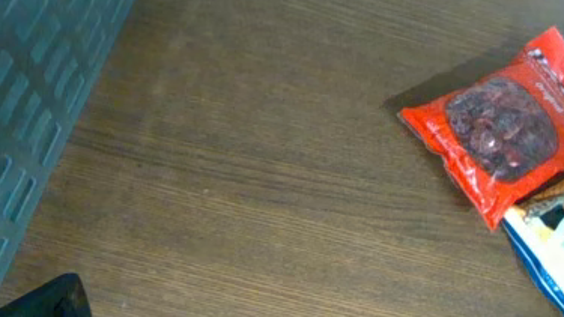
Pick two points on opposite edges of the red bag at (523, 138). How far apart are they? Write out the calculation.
Physical span ~ 9.2 cm
Edges: (484, 79), (550, 178)
Span in pixels = sqrt((550 - 484)**2 + (178 - 79)**2) = 119 px
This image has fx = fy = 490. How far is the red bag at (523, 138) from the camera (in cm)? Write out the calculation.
Distance from the camera = focal length * physical span / span in pixels = 490 * 9.2 / 119 = 37.9 cm
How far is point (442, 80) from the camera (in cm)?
42.8
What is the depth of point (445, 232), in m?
0.375
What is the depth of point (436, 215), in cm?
37.8
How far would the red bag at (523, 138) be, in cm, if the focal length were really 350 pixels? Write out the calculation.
Distance from the camera = focal length * physical span / span in pixels = 350 * 9.2 / 119 = 27.1 cm
